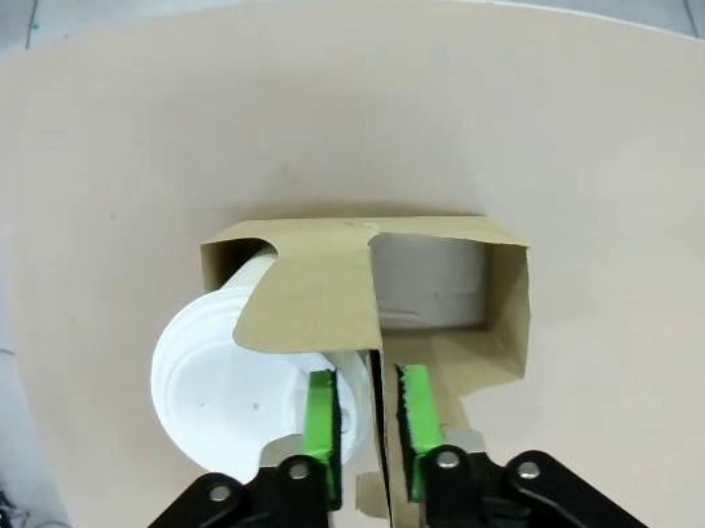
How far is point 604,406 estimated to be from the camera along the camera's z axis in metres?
0.37

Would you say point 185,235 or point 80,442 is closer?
point 185,235

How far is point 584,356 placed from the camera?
14.02 inches

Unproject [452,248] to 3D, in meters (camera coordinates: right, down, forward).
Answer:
(0.071, -0.011, 0.339)

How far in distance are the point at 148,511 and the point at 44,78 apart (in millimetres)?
393

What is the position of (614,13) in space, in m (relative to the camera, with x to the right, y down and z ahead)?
(0.738, -0.714, 1.094)

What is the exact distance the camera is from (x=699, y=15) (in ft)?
3.55

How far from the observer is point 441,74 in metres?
0.32

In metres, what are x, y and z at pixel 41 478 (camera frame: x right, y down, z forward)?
(-1.173, 0.797, 1.421)

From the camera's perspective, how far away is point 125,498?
382 millimetres

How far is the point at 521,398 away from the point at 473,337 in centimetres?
7.9

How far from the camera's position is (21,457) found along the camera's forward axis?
1405 mm

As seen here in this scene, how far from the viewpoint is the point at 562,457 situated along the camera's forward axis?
0.38m

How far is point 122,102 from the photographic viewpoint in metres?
0.32

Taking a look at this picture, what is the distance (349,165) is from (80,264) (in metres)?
0.22

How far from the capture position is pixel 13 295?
0.34m

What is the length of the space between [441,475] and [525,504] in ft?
0.07

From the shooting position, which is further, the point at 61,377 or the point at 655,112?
the point at 61,377

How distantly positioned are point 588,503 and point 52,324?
402mm

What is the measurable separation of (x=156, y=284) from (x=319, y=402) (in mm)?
253

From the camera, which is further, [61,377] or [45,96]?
[61,377]
